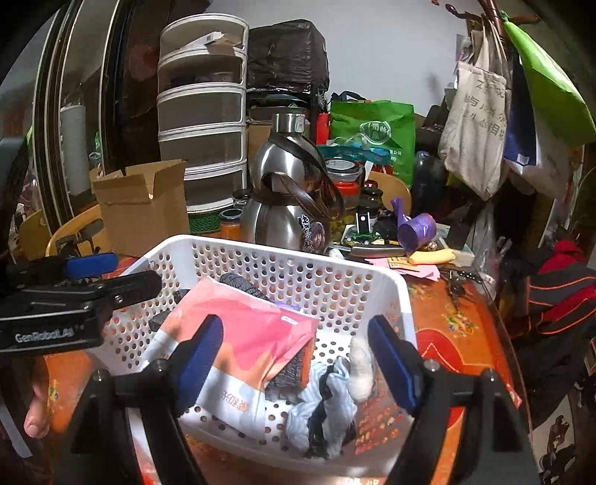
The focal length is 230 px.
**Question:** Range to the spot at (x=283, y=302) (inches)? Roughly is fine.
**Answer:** 12 inches

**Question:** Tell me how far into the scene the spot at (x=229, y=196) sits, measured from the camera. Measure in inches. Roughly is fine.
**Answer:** 22 inches

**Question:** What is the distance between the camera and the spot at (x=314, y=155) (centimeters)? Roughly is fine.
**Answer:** 32 centimeters

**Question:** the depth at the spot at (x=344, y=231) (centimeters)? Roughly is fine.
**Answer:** 49 centimeters

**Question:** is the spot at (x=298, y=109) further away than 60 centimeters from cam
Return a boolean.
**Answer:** True

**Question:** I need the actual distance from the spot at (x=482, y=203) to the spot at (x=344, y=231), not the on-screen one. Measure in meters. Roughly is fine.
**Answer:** 0.54 meters

